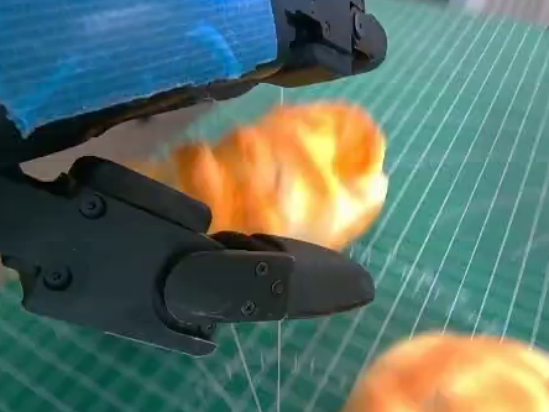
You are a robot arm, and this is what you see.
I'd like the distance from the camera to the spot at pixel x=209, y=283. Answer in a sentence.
Looking through the camera, the spot at pixel x=209, y=283 is about 3.6 in away.

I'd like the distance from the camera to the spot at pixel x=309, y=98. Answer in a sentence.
Looking through the camera, the spot at pixel x=309, y=98 is about 10.6 in away.

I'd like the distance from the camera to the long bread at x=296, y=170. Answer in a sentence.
Looking through the camera, the long bread at x=296, y=170 is about 6.7 in away.

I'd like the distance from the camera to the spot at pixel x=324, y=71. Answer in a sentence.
Looking through the camera, the spot at pixel x=324, y=71 is about 4.4 in away.

